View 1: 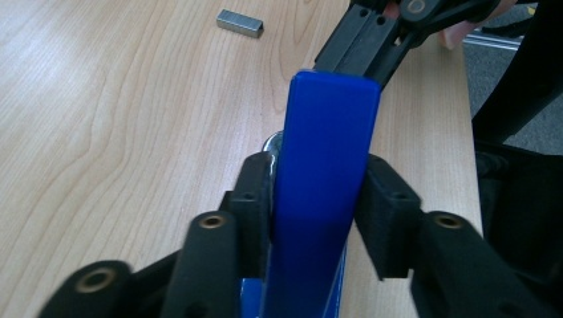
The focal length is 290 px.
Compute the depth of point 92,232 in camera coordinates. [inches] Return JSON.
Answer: {"estimate_in": 6.4}
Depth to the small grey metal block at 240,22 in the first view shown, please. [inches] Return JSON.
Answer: {"estimate_in": 8.9}
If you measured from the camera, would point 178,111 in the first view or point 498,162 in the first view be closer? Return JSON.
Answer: {"estimate": "point 178,111 in the first view"}
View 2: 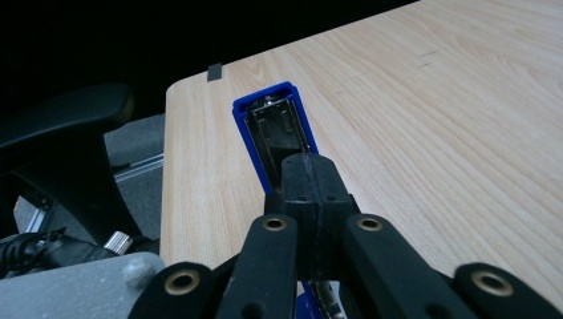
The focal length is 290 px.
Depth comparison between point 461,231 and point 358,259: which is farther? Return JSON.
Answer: {"estimate": "point 461,231"}
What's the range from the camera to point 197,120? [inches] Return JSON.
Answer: {"estimate_in": 13.1}
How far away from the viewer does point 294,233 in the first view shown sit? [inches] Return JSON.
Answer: {"estimate_in": 3.2}
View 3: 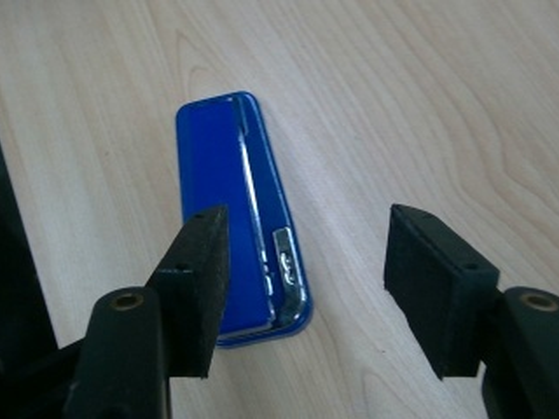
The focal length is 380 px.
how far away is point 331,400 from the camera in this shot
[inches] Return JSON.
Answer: {"estimate_in": 6.9}
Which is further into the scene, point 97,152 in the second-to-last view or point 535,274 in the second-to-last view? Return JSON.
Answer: {"estimate": "point 97,152 in the second-to-last view"}
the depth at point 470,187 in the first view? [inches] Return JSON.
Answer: {"estimate_in": 7.1}
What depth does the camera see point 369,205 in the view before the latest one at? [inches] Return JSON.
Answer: {"estimate_in": 8.0}
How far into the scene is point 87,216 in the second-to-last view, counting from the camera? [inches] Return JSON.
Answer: {"estimate_in": 15.4}
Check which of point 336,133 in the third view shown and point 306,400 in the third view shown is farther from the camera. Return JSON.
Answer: {"estimate": "point 336,133 in the third view shown"}
